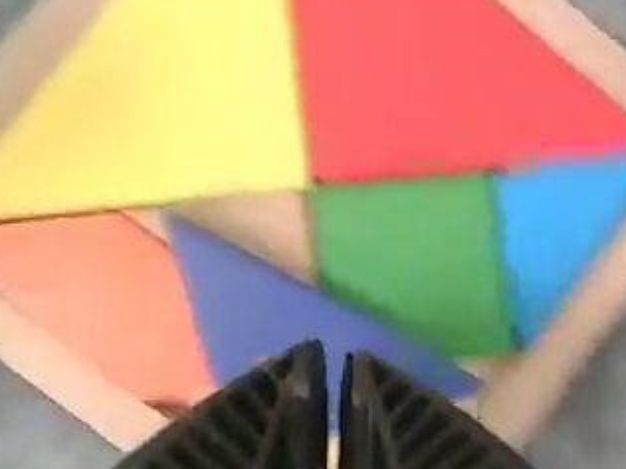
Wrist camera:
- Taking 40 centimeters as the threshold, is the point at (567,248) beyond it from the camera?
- No.
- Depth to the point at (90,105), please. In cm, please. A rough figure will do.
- 17 centimeters.
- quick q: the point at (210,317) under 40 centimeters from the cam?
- Yes.
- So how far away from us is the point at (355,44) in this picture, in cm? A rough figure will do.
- 17 centimeters.
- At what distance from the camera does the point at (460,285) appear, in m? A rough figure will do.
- 0.17 meters.
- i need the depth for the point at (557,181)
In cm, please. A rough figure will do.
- 17 centimeters.
